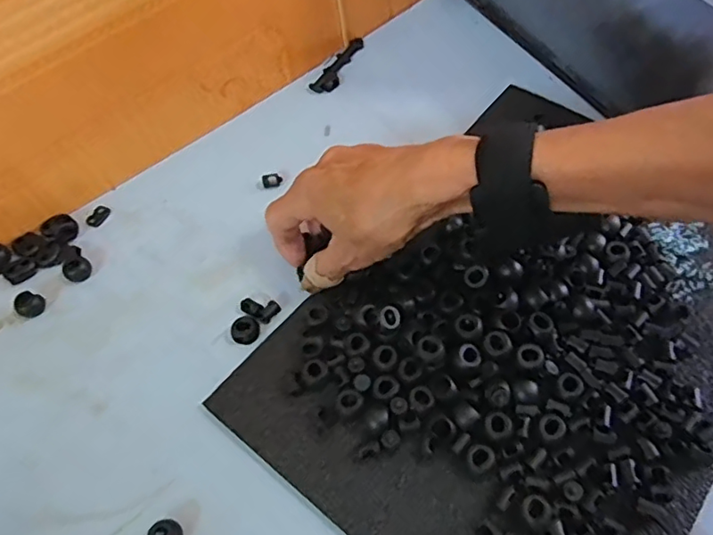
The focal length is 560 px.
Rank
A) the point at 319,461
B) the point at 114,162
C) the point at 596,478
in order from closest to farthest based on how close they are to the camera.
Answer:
the point at 596,478 < the point at 319,461 < the point at 114,162

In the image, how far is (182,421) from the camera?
13.20 inches

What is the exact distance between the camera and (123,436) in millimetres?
335

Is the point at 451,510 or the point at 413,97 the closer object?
the point at 451,510

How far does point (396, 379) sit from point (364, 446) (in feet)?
0.134

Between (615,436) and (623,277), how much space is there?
10.1cm

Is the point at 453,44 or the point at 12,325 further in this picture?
the point at 453,44

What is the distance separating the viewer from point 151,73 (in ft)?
1.344

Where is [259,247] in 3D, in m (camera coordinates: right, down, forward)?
(-0.068, -0.014, 0.404)

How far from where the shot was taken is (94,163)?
429mm

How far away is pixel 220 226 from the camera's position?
417 millimetres

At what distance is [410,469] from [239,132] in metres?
0.306

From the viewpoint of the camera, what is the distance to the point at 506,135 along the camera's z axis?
41.6cm

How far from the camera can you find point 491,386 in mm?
306

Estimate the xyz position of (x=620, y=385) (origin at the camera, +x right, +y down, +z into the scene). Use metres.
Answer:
(0.148, 0.066, 0.303)

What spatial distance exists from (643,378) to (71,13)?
0.398m

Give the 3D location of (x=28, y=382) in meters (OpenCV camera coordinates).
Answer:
(-0.202, 0.072, 0.358)

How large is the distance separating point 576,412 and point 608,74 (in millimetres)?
268

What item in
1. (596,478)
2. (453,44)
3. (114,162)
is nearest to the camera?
(596,478)

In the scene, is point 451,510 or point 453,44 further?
point 453,44

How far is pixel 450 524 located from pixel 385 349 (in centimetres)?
9.9

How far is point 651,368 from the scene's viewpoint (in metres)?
0.306

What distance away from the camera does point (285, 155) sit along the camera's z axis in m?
0.445
